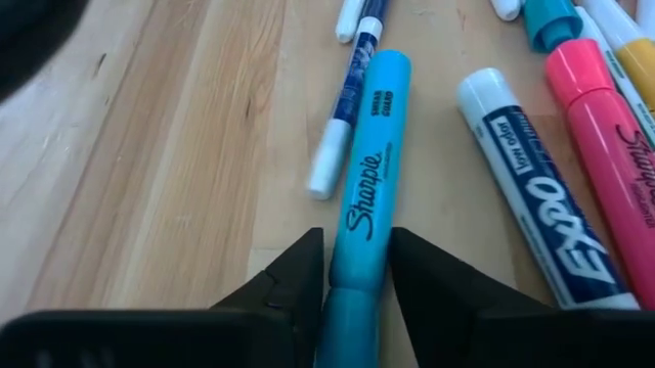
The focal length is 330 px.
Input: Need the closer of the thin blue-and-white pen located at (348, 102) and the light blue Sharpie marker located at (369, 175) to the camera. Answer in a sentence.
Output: The thin blue-and-white pen located at (348, 102) and the light blue Sharpie marker located at (369, 175) differ in depth, and the closer of them is the light blue Sharpie marker.
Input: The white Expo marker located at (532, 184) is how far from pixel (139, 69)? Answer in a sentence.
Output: The white Expo marker located at (532, 184) lies at a distance from pixel (139, 69) of about 179 millimetres.
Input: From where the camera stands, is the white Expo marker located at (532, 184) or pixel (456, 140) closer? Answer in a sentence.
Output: Of the white Expo marker located at (532, 184) and pixel (456, 140), nearest the camera position is the white Expo marker located at (532, 184).
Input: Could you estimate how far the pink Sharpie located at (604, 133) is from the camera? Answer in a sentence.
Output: Relative to the camera, the pink Sharpie located at (604, 133) sits at a depth of 108 millimetres.
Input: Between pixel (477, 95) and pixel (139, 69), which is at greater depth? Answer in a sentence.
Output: Of pixel (477, 95) and pixel (139, 69), the one farther from the camera is pixel (139, 69).
